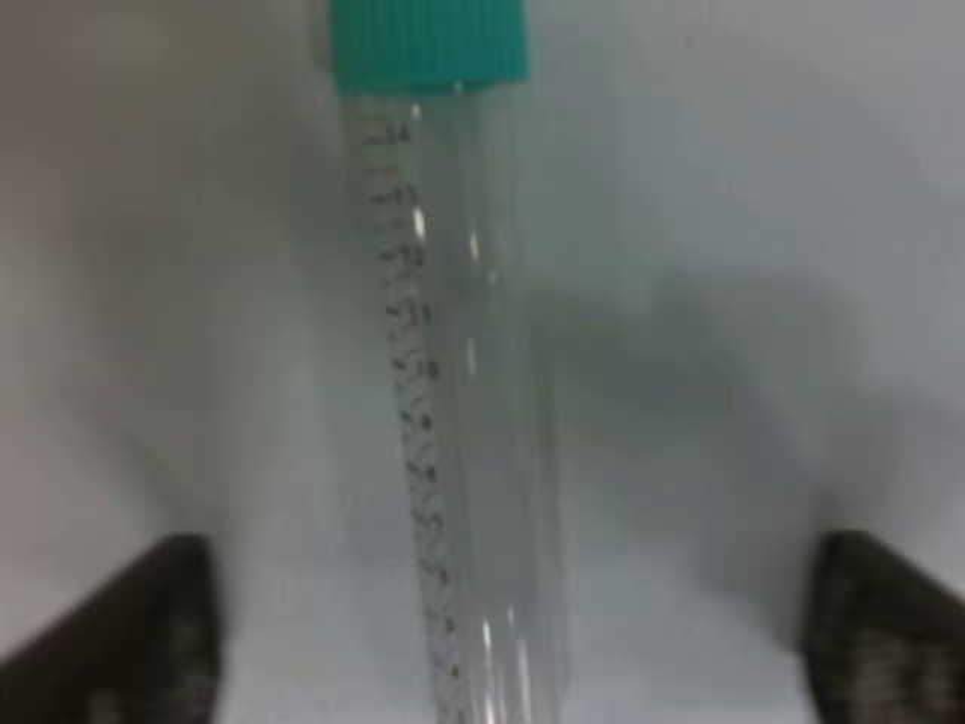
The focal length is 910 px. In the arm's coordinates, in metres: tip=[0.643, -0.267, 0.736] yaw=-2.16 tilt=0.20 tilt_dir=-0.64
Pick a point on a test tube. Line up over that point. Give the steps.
Test tube: pixel (468, 379)
Spot straight below the gripper: (511, 572)
Gap right in the image: about -0.005 m
Gap up in the image: about 0.028 m
Image right, in the arm's axes = (cos(yaw), sin(yaw)) = (cos(-2.16), sin(-2.16)) = (-0.556, -0.831)
Image up, in the arm's axes = (-sin(yaw), cos(yaw)) = (0.831, -0.556)
Move = gap right * image right + gap up * image up = -0.005 * (-0.556, -0.831) + 0.028 * (0.831, -0.556) = (0.026, -0.011) m
Target = tip + move = (0.643, -0.267) + (0.026, -0.011) = (0.669, -0.278) m
Distance to move = sqrt(0.026^2 + (-0.011)^2) = 0.028 m
Already lined up (within 0.02 m)? 0.028 >= 0.02, so no
